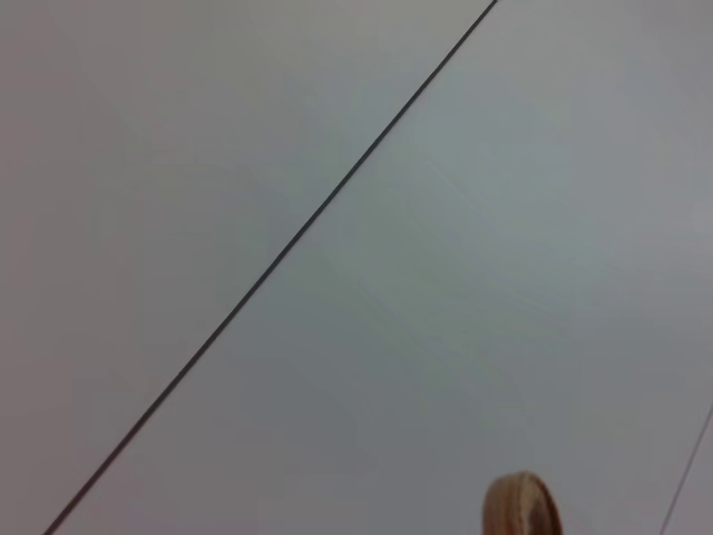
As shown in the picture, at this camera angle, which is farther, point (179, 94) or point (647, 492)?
point (647, 492)

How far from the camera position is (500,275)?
47.7 centimetres

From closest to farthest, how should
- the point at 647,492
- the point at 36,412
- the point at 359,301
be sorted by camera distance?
the point at 36,412 → the point at 359,301 → the point at 647,492

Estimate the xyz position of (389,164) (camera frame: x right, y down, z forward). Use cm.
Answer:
(2.6, -6.8, 43.1)

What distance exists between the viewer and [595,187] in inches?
21.41

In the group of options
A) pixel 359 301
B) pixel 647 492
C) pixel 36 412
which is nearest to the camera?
pixel 36 412

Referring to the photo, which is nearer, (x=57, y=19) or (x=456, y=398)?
(x=57, y=19)

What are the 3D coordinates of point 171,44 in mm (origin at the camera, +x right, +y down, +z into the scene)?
(-94, -120, 362)

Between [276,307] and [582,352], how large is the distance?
265mm

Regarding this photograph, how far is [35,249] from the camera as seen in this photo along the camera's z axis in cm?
31.5

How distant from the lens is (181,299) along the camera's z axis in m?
0.347

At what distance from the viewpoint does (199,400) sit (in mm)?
346

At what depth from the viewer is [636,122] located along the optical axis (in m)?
0.581

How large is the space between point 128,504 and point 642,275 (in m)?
0.441

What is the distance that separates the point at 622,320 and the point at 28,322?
1.441ft

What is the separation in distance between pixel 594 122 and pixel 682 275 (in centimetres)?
16.7

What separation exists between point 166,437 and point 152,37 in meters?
0.206

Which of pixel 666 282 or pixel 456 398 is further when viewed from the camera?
pixel 666 282

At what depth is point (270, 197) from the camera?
0.380 meters

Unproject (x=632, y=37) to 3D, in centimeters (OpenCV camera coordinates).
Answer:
(24.5, -20.2, 59.3)

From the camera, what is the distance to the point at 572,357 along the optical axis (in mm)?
514

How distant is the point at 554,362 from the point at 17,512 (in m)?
0.361

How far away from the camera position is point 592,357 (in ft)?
1.733
